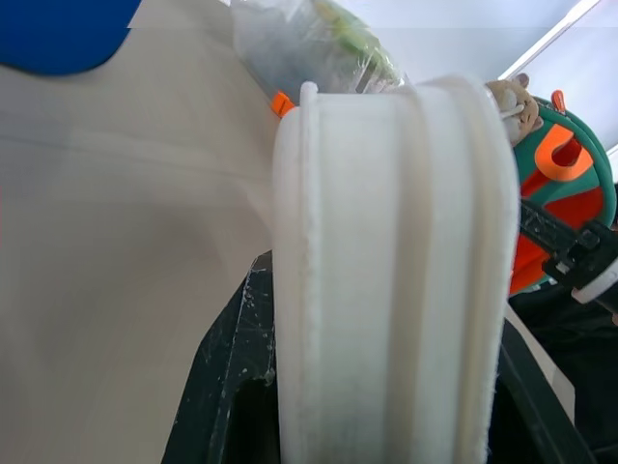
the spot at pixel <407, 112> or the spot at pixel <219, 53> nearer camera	The spot at pixel <407, 112>.
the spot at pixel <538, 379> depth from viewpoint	6.5 centimeters.
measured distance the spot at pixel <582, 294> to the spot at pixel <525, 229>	6.4 centimeters.
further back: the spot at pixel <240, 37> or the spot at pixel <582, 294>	The spot at pixel <240, 37>.
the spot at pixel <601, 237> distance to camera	28.5 centimeters.
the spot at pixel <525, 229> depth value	31.4 centimeters.
